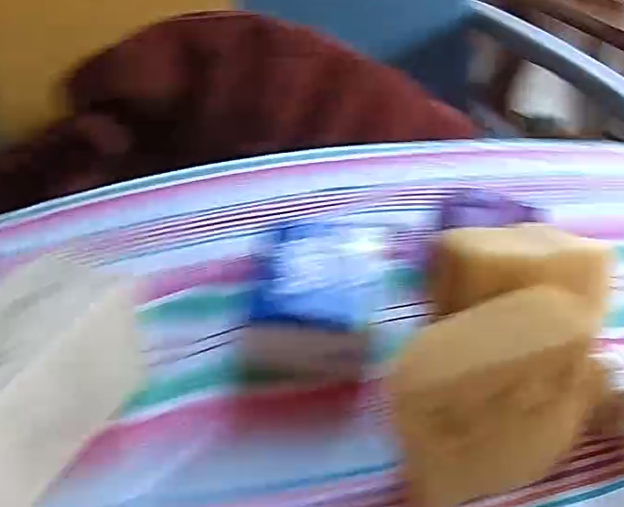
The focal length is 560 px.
Query: Does the spot at pixel (469, 124) sit beyond the 30 inches mark from the camera? Answer yes or no.
Result: no
Query: Does the white carton at (16, 395) sit beyond the 2.9 inches mark from the camera? Answer yes or no.
Result: yes
Query: Does the blue packet at (313, 304) sit beyond the 19 inches mark from the camera? Answer yes or no.
Result: no
Query: Does the spot at pixel (390, 227) sit beyond the 20 inches mark from the camera? Answer yes or no.
Result: no
